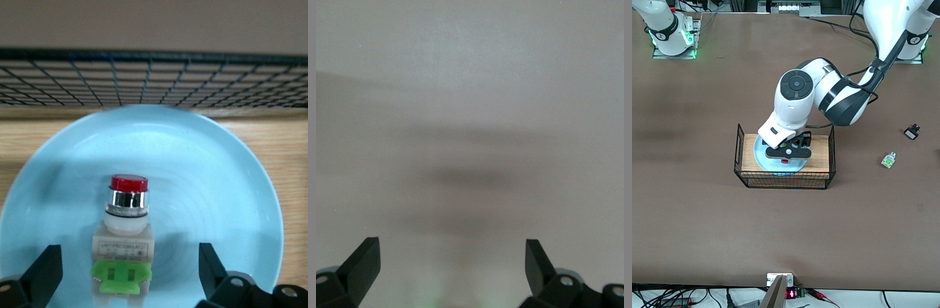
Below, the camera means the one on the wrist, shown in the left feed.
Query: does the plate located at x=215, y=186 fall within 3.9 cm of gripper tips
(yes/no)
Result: no
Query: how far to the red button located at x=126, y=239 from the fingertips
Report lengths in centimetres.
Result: roughly 1.8 cm
